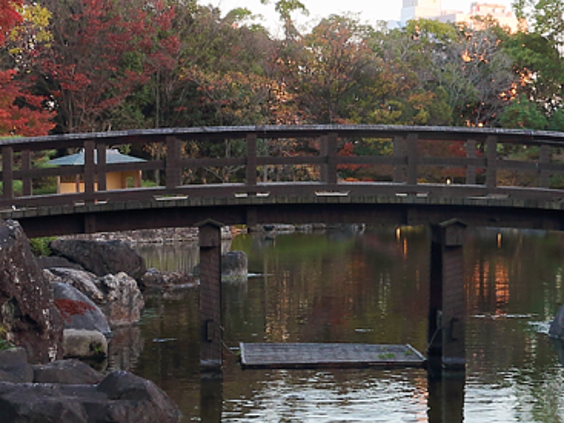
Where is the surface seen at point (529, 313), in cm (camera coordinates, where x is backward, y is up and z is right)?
(-2579, -238, 582)

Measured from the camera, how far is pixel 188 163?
19.1m

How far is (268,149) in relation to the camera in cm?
5038

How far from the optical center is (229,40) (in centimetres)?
4982

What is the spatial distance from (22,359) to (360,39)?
39697 millimetres

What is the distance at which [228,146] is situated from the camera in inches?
1888

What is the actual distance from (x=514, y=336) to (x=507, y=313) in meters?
3.22

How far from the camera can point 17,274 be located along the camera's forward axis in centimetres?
1768

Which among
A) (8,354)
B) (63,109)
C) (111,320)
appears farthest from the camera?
(63,109)

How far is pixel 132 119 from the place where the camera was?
47825 mm

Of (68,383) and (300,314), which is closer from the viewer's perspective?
(68,383)

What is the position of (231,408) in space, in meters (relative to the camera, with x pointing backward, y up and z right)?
(-16.55, -2.96, -0.76)

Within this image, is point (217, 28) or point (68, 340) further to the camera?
point (217, 28)

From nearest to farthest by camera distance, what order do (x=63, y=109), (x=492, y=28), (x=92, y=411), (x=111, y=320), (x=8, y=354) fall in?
(x=92, y=411) < (x=8, y=354) < (x=111, y=320) < (x=63, y=109) < (x=492, y=28)

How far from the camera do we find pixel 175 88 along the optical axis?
4905 cm

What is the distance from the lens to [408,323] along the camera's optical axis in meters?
24.0

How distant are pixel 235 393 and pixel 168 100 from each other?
3247 centimetres

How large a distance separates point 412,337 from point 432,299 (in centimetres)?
212

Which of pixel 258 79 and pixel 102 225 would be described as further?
pixel 258 79

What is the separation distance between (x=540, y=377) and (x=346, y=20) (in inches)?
1454

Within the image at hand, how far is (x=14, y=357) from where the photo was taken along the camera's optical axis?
1589 cm

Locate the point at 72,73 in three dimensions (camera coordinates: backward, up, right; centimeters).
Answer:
(-4495, 557, -842)

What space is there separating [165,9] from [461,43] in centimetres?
1727
